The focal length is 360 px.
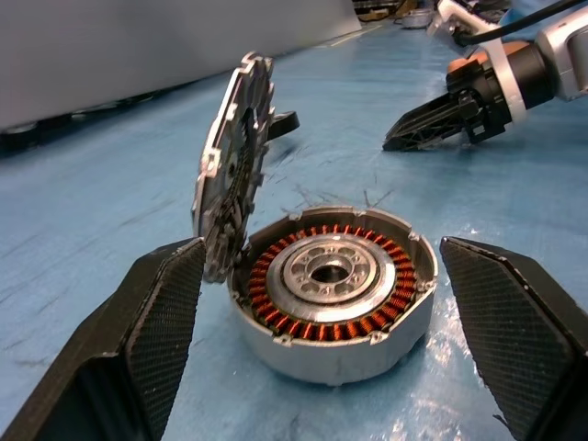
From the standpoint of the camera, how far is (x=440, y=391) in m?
0.135

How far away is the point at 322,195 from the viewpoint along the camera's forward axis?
0.276 m

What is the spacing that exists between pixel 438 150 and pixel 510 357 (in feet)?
0.902

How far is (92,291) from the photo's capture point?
0.690 feet

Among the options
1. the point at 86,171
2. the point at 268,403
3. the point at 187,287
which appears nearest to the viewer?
the point at 187,287

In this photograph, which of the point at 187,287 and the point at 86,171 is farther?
the point at 86,171

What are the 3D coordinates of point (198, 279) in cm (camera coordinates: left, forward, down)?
(2.5, 9.8, 1.5)

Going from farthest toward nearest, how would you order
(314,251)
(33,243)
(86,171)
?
1. (86,171)
2. (33,243)
3. (314,251)

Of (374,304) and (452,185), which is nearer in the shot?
(374,304)

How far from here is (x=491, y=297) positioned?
79 millimetres

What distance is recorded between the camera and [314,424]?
0.131 metres

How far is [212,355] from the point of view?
0.161 metres

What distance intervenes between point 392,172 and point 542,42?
13.8 cm

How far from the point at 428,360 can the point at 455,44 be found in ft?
0.816

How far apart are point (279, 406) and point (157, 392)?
0.269 ft

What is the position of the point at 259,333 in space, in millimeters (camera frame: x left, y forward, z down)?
(13, 138, 41)

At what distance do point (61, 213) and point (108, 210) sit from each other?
0.045 meters

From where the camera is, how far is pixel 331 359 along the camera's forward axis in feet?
0.421

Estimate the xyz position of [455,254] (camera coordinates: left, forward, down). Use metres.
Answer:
(-0.044, 0.098, 0.008)

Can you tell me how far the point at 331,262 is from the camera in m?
0.165

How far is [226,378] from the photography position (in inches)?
5.93

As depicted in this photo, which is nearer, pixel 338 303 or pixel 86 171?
pixel 338 303

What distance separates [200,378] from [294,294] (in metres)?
0.053
